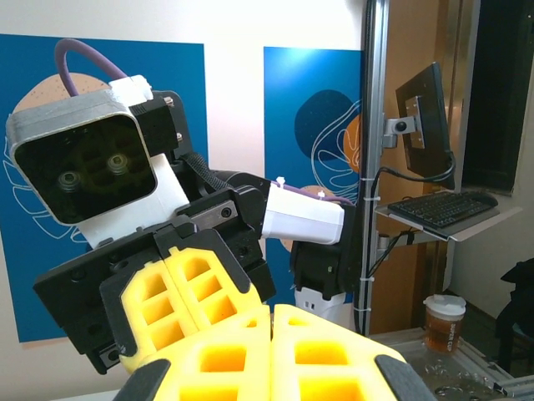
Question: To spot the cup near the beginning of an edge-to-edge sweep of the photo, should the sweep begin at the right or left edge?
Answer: right

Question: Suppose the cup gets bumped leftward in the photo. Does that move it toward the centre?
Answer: yes

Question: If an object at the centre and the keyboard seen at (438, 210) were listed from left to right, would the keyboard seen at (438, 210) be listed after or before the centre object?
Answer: after

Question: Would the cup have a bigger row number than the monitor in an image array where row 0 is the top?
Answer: yes

